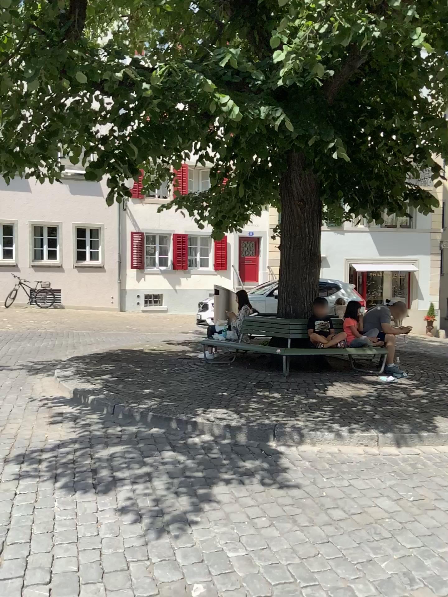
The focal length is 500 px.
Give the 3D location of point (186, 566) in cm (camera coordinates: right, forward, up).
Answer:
(-19, 243, -132)

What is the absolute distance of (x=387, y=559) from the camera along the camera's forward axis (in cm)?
253

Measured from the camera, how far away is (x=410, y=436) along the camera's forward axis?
13.6ft

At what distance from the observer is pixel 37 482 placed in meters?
3.34

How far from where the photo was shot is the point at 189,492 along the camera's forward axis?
321cm

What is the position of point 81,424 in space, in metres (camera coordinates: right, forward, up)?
(-1.30, 4.52, -1.16)

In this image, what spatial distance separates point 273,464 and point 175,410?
150 cm

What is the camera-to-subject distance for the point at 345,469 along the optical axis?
3.60 m

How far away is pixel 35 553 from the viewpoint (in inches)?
99.3

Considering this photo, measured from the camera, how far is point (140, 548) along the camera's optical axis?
257cm

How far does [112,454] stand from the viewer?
150 inches

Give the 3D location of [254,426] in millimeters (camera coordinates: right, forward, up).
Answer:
(264, 4477, -1170)

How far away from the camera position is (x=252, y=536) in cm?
271

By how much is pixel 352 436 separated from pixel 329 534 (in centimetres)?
157
